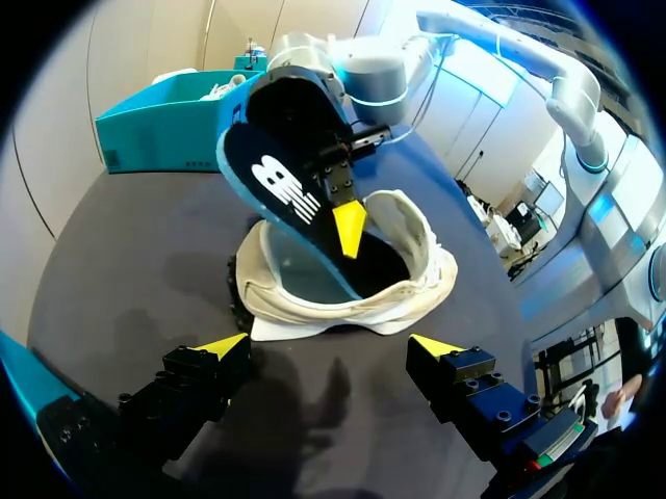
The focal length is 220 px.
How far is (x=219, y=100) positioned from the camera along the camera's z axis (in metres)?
0.233

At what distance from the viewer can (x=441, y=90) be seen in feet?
4.739

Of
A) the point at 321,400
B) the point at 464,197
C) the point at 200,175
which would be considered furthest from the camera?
the point at 464,197

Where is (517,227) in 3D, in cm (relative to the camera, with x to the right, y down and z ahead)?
(211.3, -31.2, 180.9)

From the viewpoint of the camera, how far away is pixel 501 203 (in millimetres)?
2262

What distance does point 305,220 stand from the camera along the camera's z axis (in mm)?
124

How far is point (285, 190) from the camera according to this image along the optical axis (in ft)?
0.391

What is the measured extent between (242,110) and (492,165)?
267.8 cm

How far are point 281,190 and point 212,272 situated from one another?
6.96 inches

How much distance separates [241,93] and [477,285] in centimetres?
59.3

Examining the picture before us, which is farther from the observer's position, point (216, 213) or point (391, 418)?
point (216, 213)

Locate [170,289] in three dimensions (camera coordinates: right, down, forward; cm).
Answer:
(-18.9, 4.1, 20.7)

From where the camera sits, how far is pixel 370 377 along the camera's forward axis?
0.214 metres

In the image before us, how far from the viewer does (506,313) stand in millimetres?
331

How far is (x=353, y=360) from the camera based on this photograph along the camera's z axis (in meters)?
0.222

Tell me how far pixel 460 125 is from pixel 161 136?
242.2cm

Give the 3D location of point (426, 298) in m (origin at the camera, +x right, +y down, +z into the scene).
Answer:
(0.106, 0.049, 0.226)

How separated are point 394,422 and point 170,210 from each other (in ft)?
1.366

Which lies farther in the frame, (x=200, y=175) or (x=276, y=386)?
(x=200, y=175)

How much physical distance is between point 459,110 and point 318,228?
237.2 centimetres

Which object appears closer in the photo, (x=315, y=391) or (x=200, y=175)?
(x=315, y=391)

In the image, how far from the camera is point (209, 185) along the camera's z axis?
1.043 ft

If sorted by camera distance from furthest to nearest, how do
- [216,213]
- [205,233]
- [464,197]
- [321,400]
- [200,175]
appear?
[464,197] → [200,175] → [216,213] → [205,233] → [321,400]
